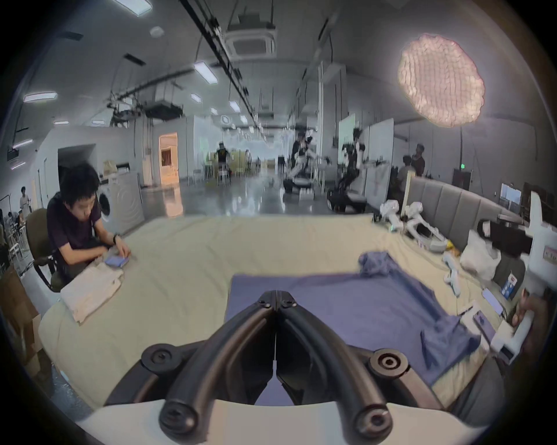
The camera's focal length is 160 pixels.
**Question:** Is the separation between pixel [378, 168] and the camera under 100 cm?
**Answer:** no

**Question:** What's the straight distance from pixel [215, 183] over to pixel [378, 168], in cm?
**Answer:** 496.1 cm

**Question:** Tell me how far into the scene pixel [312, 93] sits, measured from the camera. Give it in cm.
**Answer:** 530.3 cm

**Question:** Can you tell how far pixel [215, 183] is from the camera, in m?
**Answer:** 5.408 m

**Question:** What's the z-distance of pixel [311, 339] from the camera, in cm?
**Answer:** 6.1 cm

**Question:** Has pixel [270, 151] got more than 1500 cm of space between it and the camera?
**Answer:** no

